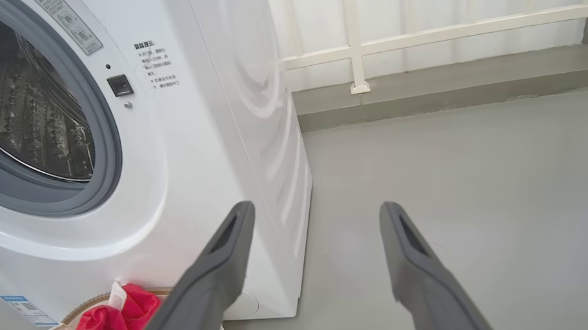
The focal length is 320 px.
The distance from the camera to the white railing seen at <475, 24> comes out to 104 cm.
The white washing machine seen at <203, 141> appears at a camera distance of 37 cm.
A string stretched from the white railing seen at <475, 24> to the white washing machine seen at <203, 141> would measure 108 cm.
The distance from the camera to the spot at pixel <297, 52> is 115 cm.
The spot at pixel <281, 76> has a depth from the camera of 68 cm.
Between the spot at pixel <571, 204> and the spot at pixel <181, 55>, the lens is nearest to the spot at pixel <181, 55>.
